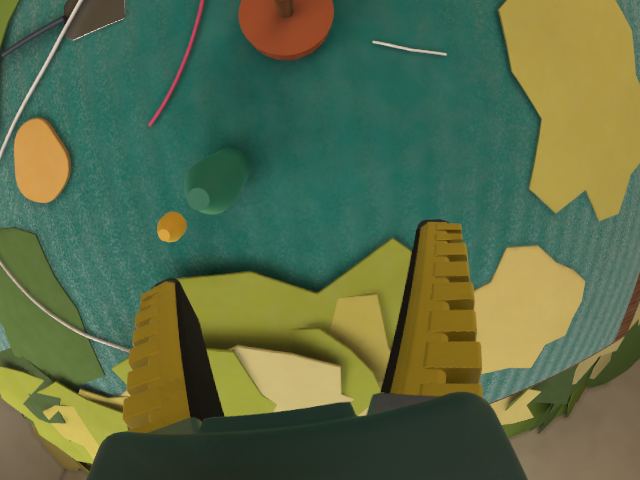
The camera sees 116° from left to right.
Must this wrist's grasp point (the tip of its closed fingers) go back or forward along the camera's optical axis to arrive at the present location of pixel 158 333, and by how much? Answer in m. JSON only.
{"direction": "back", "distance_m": 0.044}

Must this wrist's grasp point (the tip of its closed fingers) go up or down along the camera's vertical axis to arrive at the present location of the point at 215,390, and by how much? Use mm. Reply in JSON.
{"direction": "down", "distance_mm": 37}

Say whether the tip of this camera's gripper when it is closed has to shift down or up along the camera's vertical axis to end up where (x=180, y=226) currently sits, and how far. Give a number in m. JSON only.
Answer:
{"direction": "up", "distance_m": 0.027}

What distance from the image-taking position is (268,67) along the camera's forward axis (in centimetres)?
37.7

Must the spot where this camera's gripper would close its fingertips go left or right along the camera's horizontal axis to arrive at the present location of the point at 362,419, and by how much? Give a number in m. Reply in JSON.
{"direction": "right", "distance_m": 0.016}

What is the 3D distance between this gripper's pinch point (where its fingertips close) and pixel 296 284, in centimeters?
38.6

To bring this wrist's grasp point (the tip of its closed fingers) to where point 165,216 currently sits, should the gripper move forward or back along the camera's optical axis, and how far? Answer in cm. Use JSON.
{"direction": "forward", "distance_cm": 8.5}

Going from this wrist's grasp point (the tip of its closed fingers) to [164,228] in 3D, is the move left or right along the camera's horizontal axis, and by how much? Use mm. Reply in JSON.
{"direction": "left", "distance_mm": 107}

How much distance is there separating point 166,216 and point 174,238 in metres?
0.02

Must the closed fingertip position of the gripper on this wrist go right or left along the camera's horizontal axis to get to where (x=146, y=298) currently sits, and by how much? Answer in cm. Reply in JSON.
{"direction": "left", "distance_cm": 6.6}

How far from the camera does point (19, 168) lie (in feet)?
1.26

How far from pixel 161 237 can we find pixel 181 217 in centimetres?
2.4

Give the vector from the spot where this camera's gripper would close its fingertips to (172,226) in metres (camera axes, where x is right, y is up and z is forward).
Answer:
(-0.102, 0.027, 0.082)

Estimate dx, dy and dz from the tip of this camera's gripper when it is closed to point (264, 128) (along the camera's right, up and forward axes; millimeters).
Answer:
(-67, 171, 273)

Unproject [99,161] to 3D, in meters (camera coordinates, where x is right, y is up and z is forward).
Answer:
(-0.353, 0.126, 0.409)

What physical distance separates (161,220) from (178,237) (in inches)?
0.75

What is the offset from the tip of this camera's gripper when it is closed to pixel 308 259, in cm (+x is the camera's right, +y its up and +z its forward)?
(-0.9, -1.4, 36.2)

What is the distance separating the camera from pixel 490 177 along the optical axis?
45.6 centimetres

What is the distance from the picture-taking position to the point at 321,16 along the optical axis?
301 millimetres

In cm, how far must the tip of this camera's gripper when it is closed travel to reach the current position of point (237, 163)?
26.9
